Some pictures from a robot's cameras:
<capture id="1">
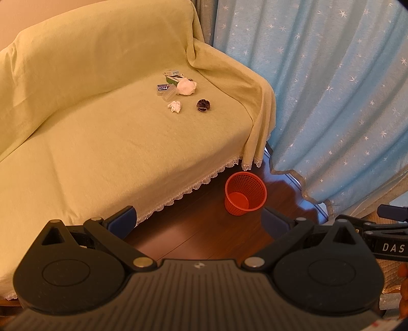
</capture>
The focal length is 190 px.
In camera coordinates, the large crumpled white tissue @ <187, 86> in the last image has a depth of 72cm.
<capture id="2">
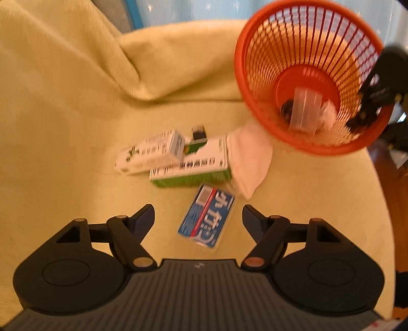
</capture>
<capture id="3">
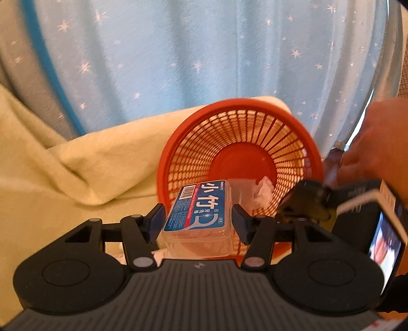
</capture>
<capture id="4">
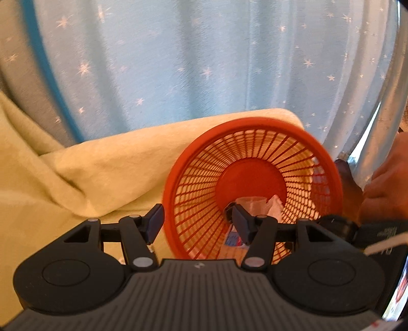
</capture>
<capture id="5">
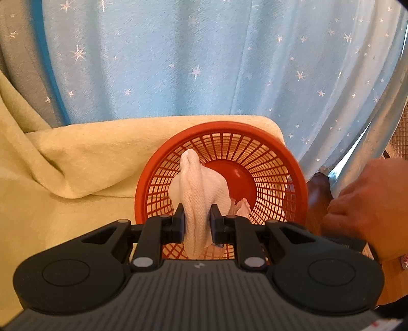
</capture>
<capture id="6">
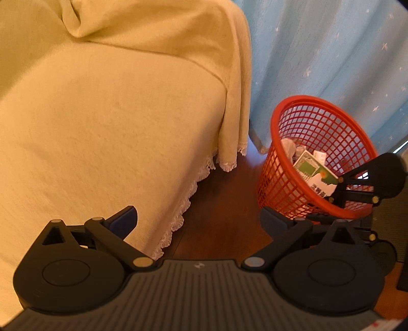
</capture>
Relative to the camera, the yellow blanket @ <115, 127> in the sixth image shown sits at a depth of 28cm.
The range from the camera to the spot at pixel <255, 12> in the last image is 39cm.
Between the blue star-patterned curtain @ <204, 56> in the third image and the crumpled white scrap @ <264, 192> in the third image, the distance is 33cm.
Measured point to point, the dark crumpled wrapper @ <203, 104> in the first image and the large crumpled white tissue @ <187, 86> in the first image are 11cm apart.
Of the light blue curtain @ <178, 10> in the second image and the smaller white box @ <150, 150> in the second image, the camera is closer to the smaller white box.
